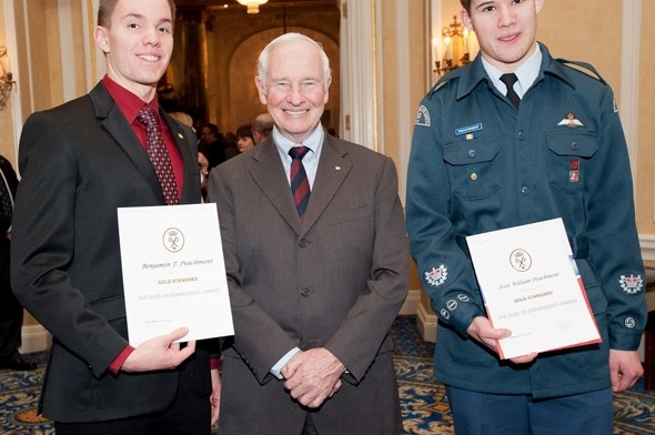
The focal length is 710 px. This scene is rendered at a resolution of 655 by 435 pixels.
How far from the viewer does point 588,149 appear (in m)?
1.74

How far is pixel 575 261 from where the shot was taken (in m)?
1.74

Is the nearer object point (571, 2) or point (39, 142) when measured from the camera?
point (39, 142)

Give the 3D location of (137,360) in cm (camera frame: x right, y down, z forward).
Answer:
(-41, 31, 149)

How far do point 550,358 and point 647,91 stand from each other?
3466mm

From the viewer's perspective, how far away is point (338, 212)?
176 centimetres

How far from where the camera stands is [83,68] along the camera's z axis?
5.68 m

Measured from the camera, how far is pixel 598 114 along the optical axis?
5.81 feet

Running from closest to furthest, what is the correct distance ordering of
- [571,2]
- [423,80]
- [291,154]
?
[291,154]
[571,2]
[423,80]

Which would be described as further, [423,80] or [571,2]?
[423,80]

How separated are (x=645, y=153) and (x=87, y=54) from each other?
4.20 meters

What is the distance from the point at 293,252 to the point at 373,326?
0.87 feet

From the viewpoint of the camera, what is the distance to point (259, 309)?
5.56 ft

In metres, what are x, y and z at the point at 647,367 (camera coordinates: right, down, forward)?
(1.89, 0.89, 4.30)

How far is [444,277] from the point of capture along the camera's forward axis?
1.74 m

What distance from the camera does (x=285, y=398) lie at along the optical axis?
1.72 m

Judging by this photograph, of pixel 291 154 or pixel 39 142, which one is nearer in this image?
pixel 39 142

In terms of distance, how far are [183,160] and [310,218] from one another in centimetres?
37

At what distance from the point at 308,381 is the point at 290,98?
689 millimetres

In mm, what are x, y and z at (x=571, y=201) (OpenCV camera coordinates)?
(589, -39, 1751)

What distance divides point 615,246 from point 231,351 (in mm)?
971

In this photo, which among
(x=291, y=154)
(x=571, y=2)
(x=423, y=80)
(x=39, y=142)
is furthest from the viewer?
(x=423, y=80)

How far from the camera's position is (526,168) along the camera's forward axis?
174cm
